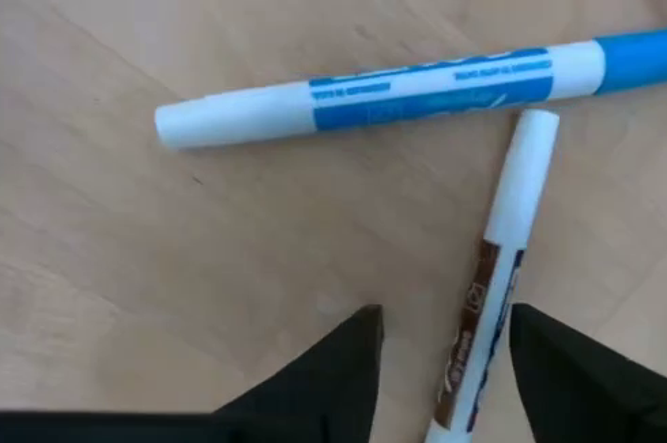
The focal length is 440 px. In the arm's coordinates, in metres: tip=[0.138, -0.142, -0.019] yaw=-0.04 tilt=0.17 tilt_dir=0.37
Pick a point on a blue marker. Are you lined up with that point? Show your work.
Blue marker: at (479, 75)
Where the gripper would land: (441, 320)
Offset right in the picture ≈ 0.004 m
Offset up in the picture ≈ 0.057 m
Picture right, in the arm's axes = (cos(yaw), sin(yaw)) = (cos(-0.04), sin(-0.04)) = (0.999, -0.040)
Picture up, in the arm's axes = (-sin(yaw), cos(yaw)) = (0.040, 0.999)
Move = offset right × picture right + offset up × picture up = 0.004 × (0.999, -0.040) + 0.057 × (0.040, 0.999) = (0.006, 0.057) m
Goal = tip + move = (0.138, -0.142) + (0.006, 0.057) = (0.144, -0.085) m
Length of the move = √(0.006² + 0.057²) = 0.057 m
Lined up (within 0.02 m)? 0.057 ≥ 0.02, so no
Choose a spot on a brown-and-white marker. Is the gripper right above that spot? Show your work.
Brown-and-white marker: at (485, 292)
Where the gripper would land: (441, 320)
Offset right in the picture ≈ 0.008 m
Offset up in the picture ≈ 0.011 m
Picture right, in the arm's axes = (cos(yaw), sin(yaw)) = (cos(-0.04), sin(-0.04)) = (0.999, -0.040)
Picture up, in the arm's axes = (-sin(yaw), cos(yaw)) = (0.040, 0.999)
Move = offset right × picture right + offset up × picture up = 0.008 × (0.999, -0.040) + 0.011 × (0.040, 0.999) = (0.008, 0.011) m
Goal = tip + move = (0.138, -0.142) + (0.008, 0.011) = (0.146, -0.131) m
Length of the move = √(0.008² + 0.011²) = 0.014 m
Lined up (within 0.02 m)? 0.014 < 0.02, so yes
